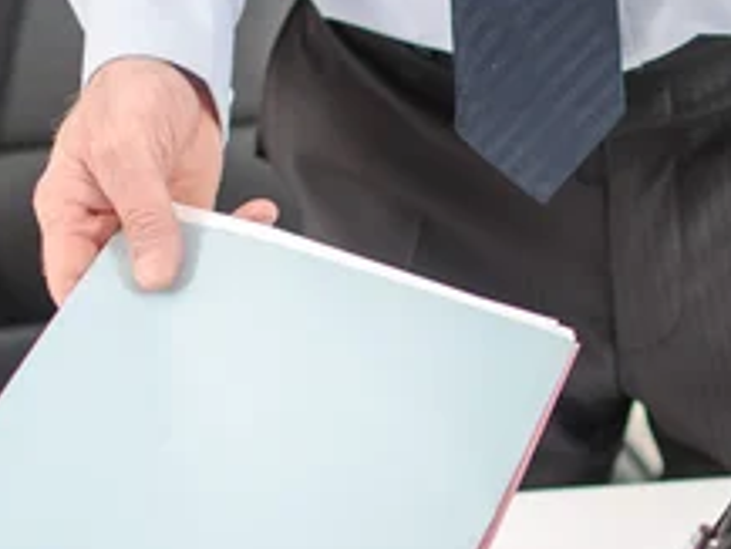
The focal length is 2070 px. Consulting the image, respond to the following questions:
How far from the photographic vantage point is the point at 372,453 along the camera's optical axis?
0.94 meters

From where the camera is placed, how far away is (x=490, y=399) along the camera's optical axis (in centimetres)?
94

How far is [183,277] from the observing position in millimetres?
1008

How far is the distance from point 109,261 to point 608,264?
0.38 metres

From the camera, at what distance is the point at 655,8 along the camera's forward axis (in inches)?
47.7

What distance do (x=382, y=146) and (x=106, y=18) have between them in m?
0.23

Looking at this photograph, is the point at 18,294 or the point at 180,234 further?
the point at 18,294

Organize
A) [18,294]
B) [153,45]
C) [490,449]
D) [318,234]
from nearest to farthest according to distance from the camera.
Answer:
[490,449], [153,45], [318,234], [18,294]

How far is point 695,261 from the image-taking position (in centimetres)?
128

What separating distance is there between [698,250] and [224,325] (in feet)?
1.31

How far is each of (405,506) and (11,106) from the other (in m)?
0.90

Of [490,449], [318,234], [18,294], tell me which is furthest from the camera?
[18,294]

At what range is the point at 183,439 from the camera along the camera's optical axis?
3.10 feet

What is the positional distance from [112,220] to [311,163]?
313mm

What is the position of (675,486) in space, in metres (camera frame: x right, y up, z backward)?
(0.18, -0.12, -1.20)

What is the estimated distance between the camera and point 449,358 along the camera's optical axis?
957 millimetres

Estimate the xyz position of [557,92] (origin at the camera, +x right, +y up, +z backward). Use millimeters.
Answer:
(108, 102, -1168)

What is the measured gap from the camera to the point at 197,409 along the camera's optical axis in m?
0.96

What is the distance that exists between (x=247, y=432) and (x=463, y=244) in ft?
1.34

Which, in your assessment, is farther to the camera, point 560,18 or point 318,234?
point 318,234

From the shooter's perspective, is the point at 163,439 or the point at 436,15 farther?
the point at 436,15

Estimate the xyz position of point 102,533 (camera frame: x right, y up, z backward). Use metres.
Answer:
(-0.12, -0.12, -0.92)

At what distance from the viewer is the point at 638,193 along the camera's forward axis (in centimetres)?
126
